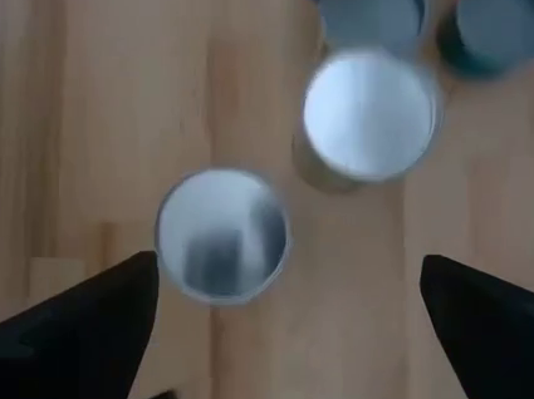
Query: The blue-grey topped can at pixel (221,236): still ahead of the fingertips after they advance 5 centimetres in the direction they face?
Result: yes
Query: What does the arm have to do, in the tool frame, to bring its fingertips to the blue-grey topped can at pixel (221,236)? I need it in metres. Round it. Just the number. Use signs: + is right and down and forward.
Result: [-0.03, 0.03, 0.09]
